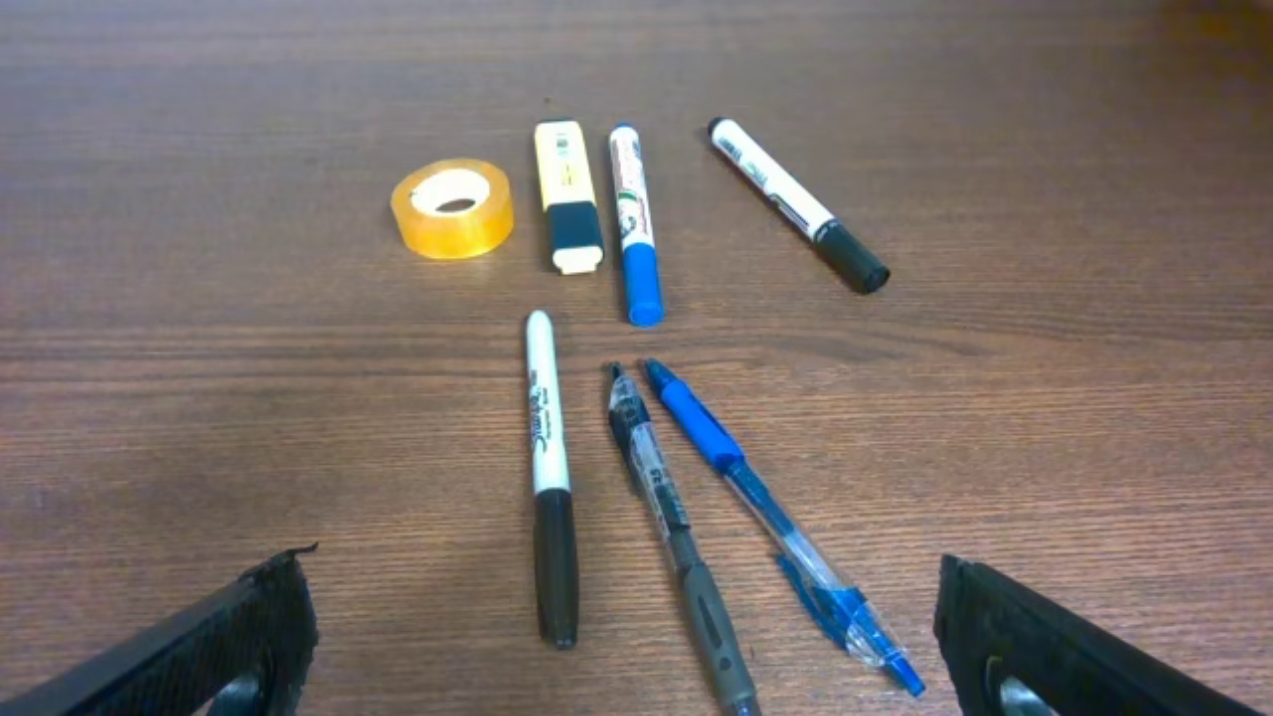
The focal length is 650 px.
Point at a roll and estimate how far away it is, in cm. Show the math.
Position in the image: (452, 197)
Edge pixels: (396, 217), (510, 201)
Apparent span = sqrt((510 - 396)^2 + (217 - 201)^2) = 115 px
Physical span ≈ 5.3 cm
Depth = focal length * physical span / apparent span = 650 * 5.3 / 115 = 30.0 cm
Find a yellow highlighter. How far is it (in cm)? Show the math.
Position in the image: (567, 195)
Edge pixels: (544, 200), (593, 192)
Apparent span = sqrt((593 - 544)^2 + (200 - 192)^2) = 50 px
Physical span ≈ 2.4 cm
Depth = focal length * physical span / apparent span = 650 * 2.4 / 50 = 31.2 cm
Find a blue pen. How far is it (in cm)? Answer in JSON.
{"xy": [838, 605], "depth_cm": 19.8}
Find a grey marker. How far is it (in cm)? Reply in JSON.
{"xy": [629, 416], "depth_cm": 23.9}
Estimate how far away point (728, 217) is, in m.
0.327
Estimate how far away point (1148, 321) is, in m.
0.288
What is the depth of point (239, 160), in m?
0.351
